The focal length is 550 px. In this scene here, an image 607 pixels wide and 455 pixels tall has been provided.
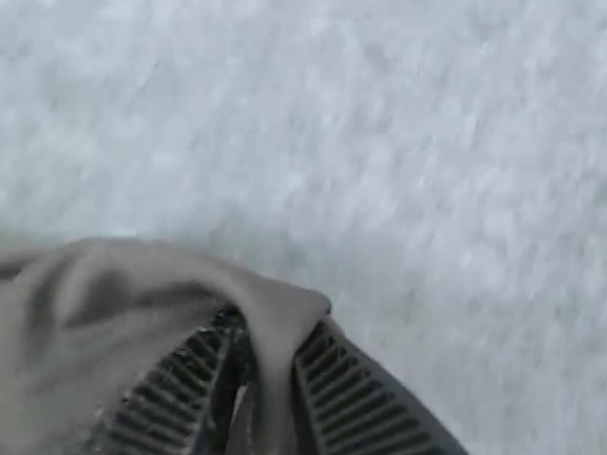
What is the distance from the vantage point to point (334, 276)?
0.582 feet

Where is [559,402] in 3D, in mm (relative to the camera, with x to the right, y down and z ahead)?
(87, 60, 187)

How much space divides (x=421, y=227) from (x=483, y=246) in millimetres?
22

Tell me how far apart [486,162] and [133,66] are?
0.382ft

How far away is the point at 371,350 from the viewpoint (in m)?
0.179

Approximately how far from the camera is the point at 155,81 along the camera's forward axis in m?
0.170

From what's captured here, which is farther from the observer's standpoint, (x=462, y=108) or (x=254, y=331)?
(x=462, y=108)

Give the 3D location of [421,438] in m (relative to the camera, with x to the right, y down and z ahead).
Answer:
(0.019, 0.034, 0.088)

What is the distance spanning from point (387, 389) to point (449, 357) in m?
0.090

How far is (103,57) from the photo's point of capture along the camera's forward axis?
0.168 meters

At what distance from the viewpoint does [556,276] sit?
187 mm

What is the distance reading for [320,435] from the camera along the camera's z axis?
0.091 m

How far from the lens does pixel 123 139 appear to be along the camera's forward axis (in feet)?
0.554

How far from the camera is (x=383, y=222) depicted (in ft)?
0.587

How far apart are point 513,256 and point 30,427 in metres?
0.157

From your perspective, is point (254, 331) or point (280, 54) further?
point (280, 54)

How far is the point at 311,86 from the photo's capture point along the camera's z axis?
17.5 cm

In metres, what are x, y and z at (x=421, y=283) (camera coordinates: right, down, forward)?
(0.039, 0.018, 0.181)

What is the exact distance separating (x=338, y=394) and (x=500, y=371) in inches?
4.10

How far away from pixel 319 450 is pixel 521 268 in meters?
0.122
